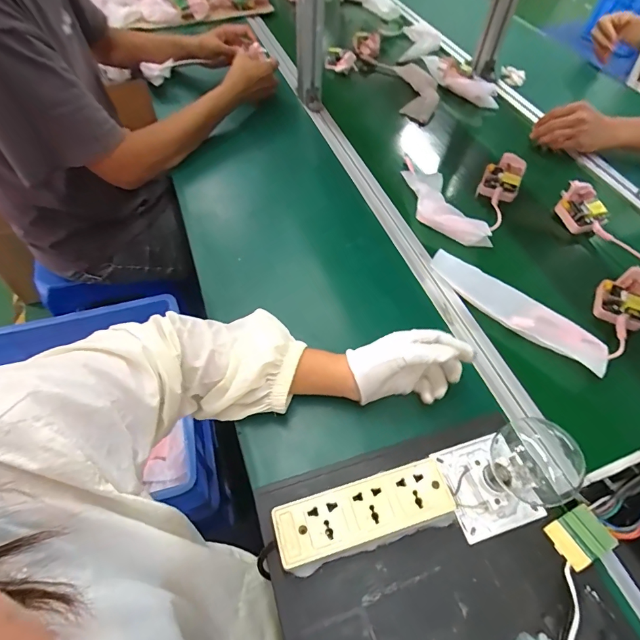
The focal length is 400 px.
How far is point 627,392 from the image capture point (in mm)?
474

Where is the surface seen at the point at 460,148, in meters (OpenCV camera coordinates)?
(0.368, -0.452, 1.052)

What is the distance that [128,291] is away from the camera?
990 millimetres

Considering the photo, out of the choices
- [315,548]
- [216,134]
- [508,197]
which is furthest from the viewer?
[216,134]

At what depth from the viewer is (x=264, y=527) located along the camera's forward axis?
395 millimetres

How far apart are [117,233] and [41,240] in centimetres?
14.4

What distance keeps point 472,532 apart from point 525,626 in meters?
0.079

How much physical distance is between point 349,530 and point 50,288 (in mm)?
935

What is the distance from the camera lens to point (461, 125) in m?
1.021

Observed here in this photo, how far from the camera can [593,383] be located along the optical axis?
49.7 cm

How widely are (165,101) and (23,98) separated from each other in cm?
38.5

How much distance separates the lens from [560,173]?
0.838 m

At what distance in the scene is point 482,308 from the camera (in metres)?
0.550

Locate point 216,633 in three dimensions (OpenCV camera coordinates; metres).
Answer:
(-0.103, 0.310, 0.402)

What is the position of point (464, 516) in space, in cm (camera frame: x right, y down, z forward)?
(14.3, 19.5, 40.2)

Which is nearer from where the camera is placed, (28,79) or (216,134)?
(28,79)

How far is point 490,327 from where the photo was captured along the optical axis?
22.20 inches

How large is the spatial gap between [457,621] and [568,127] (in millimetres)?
820

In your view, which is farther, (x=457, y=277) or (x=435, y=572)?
(x=457, y=277)

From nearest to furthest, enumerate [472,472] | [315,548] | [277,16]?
[315,548] → [472,472] → [277,16]

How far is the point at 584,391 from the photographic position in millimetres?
502

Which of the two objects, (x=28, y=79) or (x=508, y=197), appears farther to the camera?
(x=508, y=197)

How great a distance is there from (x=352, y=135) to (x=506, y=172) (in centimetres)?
49.4
